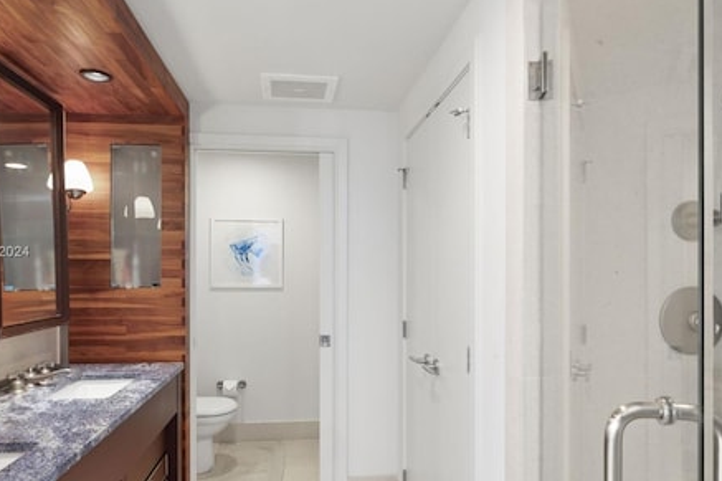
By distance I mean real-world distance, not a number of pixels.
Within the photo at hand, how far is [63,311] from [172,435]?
0.87 m

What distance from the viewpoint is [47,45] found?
6.08ft

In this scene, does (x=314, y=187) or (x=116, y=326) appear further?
(x=314, y=187)

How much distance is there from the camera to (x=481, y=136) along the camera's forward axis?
1728 millimetres

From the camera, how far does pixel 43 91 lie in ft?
7.46

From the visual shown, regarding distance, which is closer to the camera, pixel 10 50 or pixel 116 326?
pixel 10 50

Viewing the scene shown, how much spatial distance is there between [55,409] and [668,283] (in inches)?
76.4

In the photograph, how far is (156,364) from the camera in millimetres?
2641

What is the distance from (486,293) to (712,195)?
91 cm

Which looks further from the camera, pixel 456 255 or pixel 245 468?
pixel 245 468

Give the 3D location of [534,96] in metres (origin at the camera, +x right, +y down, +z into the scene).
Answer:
(0.48, -0.40, 1.43)

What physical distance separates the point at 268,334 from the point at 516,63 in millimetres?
3038

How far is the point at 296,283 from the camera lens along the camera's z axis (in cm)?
400

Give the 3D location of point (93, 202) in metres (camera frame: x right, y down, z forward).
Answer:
(-1.43, -0.20, 2.66)

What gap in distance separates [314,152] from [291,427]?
2.23m

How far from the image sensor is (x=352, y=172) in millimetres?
3075

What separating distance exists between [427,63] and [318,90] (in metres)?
0.63

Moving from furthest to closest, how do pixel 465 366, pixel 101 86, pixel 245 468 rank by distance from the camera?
pixel 245 468, pixel 101 86, pixel 465 366

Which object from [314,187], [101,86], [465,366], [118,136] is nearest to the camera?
[465,366]

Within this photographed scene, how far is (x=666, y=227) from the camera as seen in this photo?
0.90 metres

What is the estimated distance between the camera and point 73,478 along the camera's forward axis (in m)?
1.42

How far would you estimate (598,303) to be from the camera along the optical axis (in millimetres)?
1154

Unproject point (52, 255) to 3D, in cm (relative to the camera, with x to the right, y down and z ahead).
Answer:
(-143, 7, 229)
